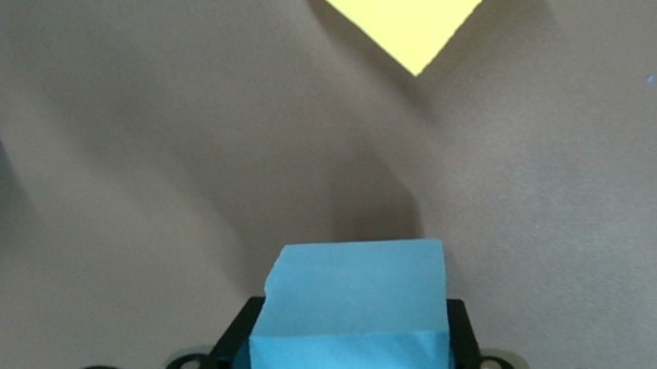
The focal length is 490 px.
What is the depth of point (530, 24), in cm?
18.1
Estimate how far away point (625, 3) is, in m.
0.178
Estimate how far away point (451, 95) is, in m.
0.189
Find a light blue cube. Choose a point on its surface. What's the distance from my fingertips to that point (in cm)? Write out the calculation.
Where the fingertips would meet: pixel (354, 340), depth ≈ 16.4 cm
Light blue cube: pixel (351, 352), depth ≈ 12.8 cm
Forward = object depth − fingertip depth = 12.8 − 16.4 = -3.6 cm
Right of the fingertips ≈ 0.2 cm
Down from the fingertips ≈ -1.1 cm
Total distance = √(forward² + right² + down²) = √((-3.6)² + 0.2² + (-1.1)²) = 3.8 cm
